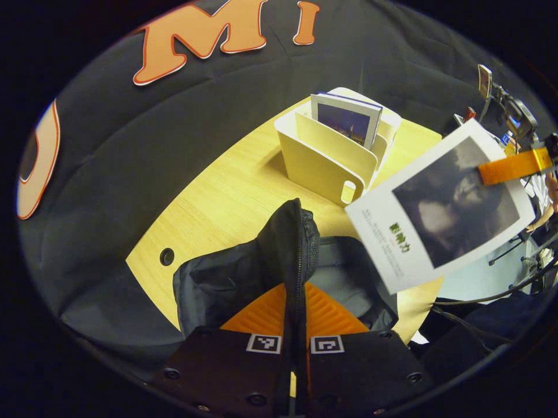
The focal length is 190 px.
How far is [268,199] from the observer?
1.625 ft

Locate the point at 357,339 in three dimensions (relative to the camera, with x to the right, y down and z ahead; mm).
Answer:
(34, 68, 59)

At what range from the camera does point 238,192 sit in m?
0.523

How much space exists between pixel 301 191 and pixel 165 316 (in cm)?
55.1

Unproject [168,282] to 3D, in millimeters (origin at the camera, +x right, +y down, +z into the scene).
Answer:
(-306, 222, 407)

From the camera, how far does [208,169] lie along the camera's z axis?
1.943 feet

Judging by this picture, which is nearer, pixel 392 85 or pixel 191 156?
pixel 191 156

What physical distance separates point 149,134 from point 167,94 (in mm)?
115

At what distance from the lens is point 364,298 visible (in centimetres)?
28.7

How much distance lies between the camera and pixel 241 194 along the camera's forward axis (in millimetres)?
518

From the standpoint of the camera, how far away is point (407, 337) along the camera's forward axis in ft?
0.805

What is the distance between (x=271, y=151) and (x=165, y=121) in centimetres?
35.6

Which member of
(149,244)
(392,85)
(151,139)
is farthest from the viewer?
(392,85)

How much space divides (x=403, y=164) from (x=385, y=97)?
75.3 centimetres

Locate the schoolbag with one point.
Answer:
(225, 284)

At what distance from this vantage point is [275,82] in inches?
20.51

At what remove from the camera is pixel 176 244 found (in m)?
0.465

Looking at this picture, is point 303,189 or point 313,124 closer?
point 313,124
